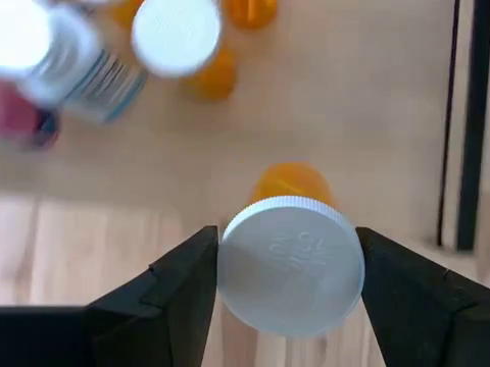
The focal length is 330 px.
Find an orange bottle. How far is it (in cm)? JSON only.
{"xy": [290, 264], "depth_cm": 9.1}
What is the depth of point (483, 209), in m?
0.207
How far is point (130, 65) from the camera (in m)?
0.234
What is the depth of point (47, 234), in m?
0.281
